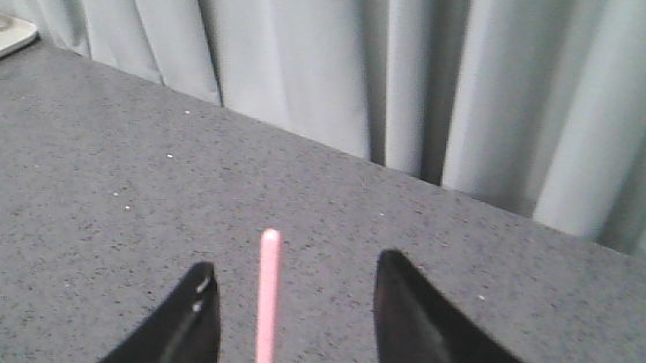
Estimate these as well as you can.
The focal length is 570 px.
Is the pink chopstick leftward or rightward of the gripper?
Left.

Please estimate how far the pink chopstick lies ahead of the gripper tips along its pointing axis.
About 4.0 inches.

